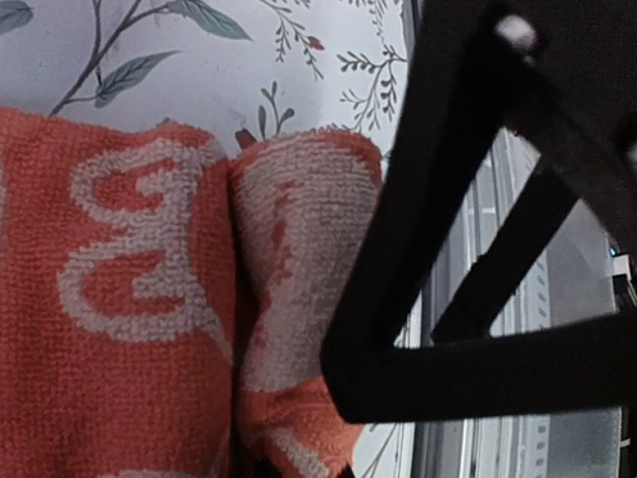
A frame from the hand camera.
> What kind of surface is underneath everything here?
It is a pale surface printed with leafy branches and sprigs.
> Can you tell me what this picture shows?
It is a close-up of reddish-orange terry fabric with a pale pattern on a leaf-printed surface, with black gripper parts on the right and a grey metallic structure behind them.
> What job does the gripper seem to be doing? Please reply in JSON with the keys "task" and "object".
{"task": "handling or folding fabric", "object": "reddish-orange terry cloth with a pale pattern"}
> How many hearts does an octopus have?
An octopus has three hearts.
> Which is at a greater distance from the camera, the spot at pixel (574, 297) or the orange towel seen at (62, 341)?
the spot at pixel (574, 297)
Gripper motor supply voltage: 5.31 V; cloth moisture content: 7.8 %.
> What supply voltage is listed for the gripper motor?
The gripper motor's supply voltage is listed as 5.31 V.
